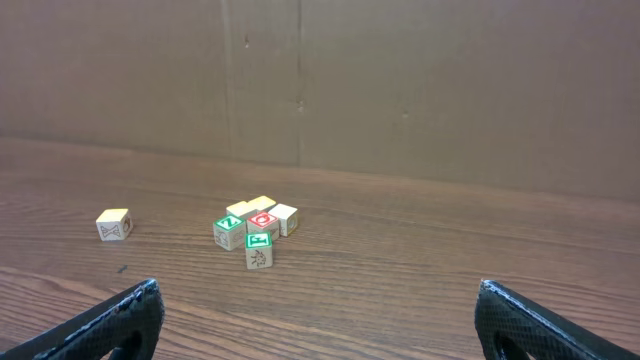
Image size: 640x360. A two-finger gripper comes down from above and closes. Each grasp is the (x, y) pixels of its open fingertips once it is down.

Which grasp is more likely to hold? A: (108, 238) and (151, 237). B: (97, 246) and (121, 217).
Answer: B

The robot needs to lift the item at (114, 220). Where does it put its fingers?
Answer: [[96, 230], [137, 230]]

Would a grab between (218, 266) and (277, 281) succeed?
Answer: No

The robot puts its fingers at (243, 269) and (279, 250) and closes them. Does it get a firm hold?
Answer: Yes

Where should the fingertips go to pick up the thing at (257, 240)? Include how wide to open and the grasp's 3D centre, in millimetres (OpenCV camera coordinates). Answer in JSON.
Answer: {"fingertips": [[237, 258], [280, 253]], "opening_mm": 51, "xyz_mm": [-70, 93, 392]}

